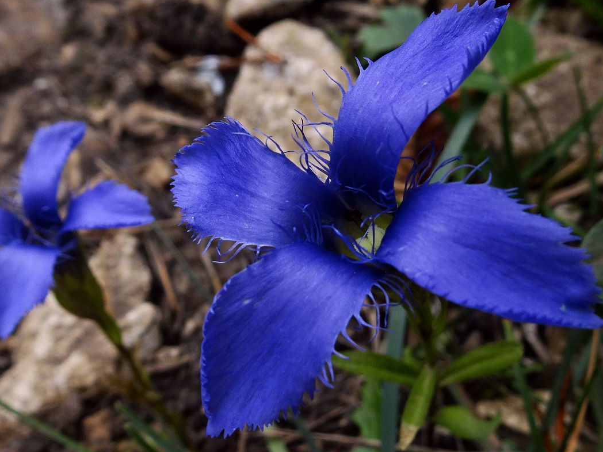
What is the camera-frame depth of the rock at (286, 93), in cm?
24.6
